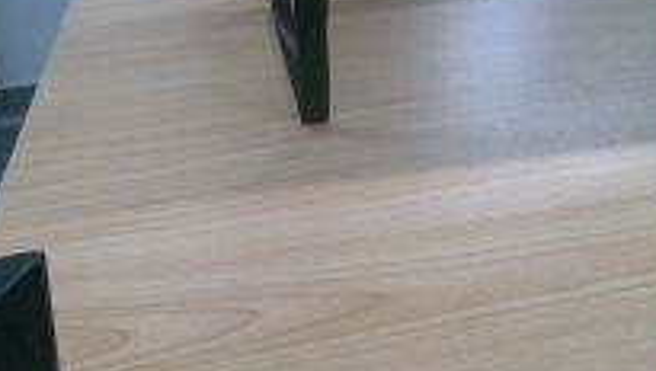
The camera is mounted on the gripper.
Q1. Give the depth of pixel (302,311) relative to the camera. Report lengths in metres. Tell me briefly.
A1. Roughly 0.23 m from the viewpoint.

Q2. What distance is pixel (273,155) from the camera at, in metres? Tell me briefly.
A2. Looks like 0.33 m.

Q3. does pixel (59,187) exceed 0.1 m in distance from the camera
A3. Yes.

